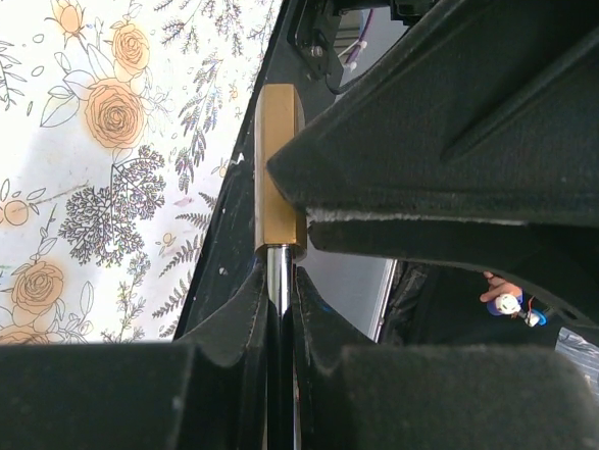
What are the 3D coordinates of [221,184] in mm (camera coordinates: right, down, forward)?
(-65, -34, 334)

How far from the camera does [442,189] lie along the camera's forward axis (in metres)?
0.076

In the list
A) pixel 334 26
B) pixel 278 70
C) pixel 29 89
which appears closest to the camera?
pixel 29 89

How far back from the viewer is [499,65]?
0.075 metres

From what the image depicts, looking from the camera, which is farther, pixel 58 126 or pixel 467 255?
pixel 58 126

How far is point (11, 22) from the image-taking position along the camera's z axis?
0.585ft

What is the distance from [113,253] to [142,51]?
0.413ft

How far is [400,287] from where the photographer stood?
995 millimetres

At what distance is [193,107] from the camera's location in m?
0.284

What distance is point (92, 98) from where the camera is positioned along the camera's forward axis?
21.7 centimetres

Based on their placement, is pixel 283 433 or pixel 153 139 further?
pixel 153 139

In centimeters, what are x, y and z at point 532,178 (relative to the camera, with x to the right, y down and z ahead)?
(4.1, -0.8, 7.2)

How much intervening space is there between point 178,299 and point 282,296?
219 millimetres

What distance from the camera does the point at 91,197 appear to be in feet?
0.744

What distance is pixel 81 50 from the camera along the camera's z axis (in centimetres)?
20.7

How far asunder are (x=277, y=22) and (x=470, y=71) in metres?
0.318

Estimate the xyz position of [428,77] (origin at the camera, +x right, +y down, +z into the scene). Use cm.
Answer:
(2.5, -2.9, 7.8)

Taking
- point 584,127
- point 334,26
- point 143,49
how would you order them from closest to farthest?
point 584,127
point 143,49
point 334,26

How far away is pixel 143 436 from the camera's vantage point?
0.030 m

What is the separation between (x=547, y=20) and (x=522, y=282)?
11.6 centimetres

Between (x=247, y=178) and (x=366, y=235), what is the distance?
0.713ft

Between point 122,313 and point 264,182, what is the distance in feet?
0.657

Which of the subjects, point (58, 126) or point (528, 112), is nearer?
point (528, 112)
